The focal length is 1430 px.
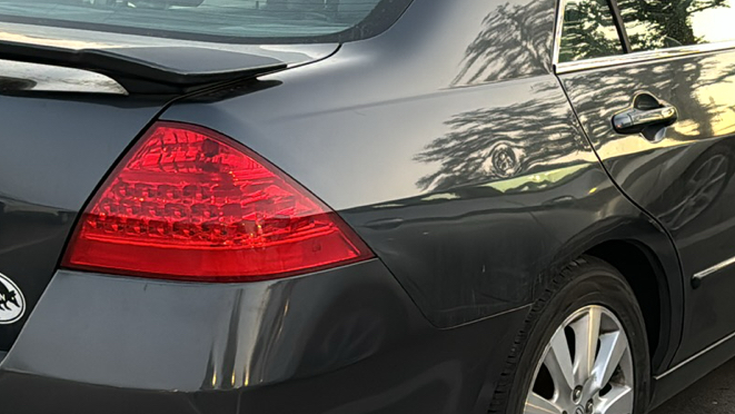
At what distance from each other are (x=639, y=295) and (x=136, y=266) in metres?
1.46

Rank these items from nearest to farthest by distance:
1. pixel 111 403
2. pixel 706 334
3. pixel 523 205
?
pixel 111 403, pixel 523 205, pixel 706 334

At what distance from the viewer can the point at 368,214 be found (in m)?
2.47

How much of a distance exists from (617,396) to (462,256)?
0.78 metres

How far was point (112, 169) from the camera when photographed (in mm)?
2370

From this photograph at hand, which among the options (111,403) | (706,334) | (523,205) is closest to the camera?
(111,403)

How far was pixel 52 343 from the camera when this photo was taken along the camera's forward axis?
2.37m

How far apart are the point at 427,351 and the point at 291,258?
36 centimetres

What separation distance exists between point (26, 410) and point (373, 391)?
593mm

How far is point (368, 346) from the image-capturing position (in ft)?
8.07

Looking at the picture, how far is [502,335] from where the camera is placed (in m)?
2.75

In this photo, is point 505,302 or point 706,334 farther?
point 706,334

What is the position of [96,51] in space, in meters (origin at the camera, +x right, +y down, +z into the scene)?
(-0.45, -0.26, 2.37)

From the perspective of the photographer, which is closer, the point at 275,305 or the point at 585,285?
the point at 275,305

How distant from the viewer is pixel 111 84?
2420 mm

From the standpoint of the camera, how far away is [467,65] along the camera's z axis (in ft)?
9.21

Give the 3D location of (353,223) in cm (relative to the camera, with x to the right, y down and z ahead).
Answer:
(-3, 3, 244)

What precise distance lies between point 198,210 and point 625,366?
1.30m

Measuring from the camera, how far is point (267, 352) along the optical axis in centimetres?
233

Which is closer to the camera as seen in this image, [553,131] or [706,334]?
[553,131]

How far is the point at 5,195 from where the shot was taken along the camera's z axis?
2.42m

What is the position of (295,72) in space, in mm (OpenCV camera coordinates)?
(-129, -239, 2546)

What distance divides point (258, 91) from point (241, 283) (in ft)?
1.15
